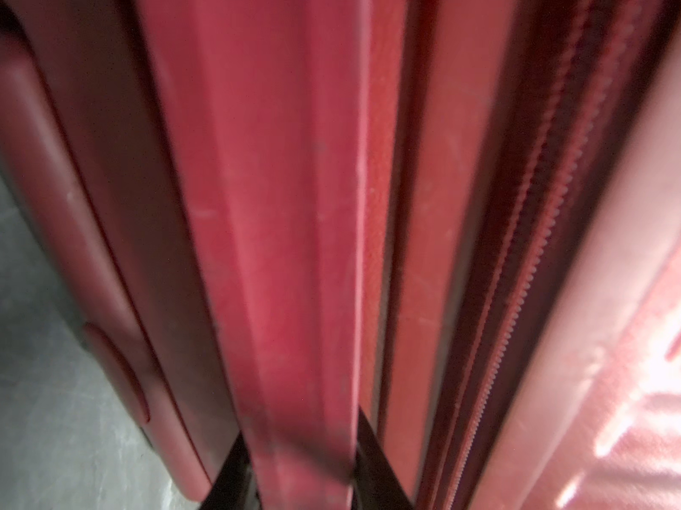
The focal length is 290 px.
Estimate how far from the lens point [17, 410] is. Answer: 7.1 cm
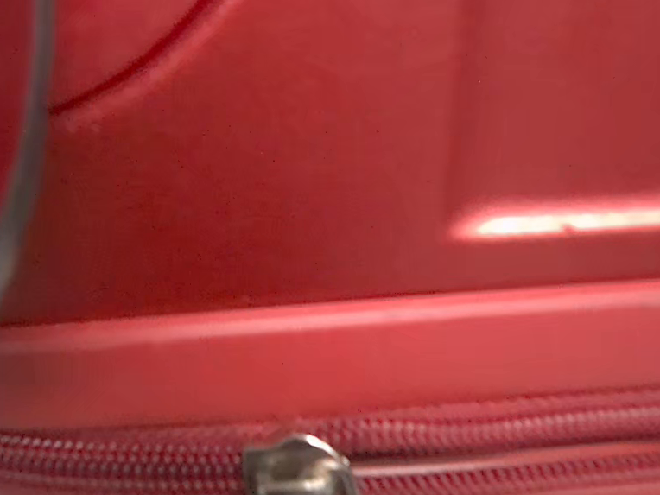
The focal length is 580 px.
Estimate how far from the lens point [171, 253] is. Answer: 7.6 cm
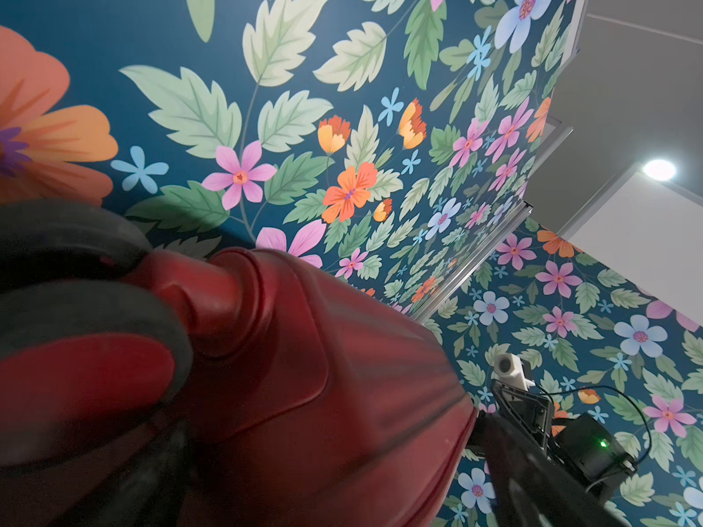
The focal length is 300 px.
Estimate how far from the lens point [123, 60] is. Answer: 17.1 cm
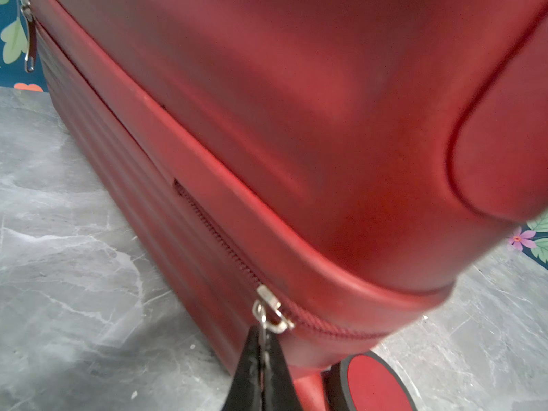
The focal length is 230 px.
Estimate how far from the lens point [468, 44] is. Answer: 3.7 cm
